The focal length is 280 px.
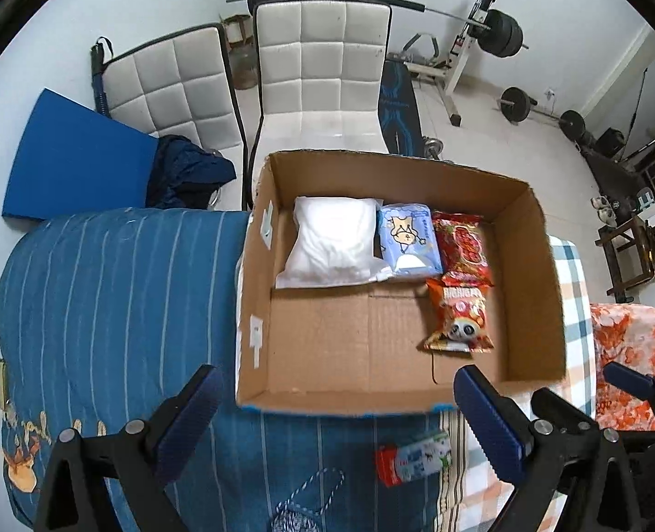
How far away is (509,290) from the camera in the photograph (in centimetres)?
32.7

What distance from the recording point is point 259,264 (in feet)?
0.922

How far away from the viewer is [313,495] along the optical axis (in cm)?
25.1

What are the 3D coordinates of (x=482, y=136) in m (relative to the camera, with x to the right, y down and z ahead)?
(0.975, -0.848, 1.467)

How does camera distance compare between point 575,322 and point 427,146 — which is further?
point 427,146

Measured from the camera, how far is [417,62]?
1504 millimetres

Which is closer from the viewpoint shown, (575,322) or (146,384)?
(146,384)

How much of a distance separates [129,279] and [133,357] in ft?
0.355

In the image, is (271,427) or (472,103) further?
(472,103)

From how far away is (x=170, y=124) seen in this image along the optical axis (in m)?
0.670

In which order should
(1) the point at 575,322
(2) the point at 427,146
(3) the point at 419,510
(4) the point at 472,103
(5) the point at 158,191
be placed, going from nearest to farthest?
(3) the point at 419,510 → (1) the point at 575,322 → (5) the point at 158,191 → (2) the point at 427,146 → (4) the point at 472,103

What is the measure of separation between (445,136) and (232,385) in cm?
164.2

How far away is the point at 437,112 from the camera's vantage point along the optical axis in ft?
4.921

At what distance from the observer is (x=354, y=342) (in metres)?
0.316

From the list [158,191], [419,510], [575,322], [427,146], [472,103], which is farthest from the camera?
[472,103]

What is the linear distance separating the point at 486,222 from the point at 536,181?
5.183ft

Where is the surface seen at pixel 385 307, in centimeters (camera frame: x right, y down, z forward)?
(7.0, 5.0, 33.3)

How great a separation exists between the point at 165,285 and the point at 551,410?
402 mm

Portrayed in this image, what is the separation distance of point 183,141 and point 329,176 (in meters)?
0.629

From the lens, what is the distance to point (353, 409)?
0.661ft

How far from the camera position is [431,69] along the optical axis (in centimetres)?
148.5

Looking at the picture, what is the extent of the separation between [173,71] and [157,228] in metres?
0.522

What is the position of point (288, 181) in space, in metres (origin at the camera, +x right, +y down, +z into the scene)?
(-0.046, -0.100, 0.321)
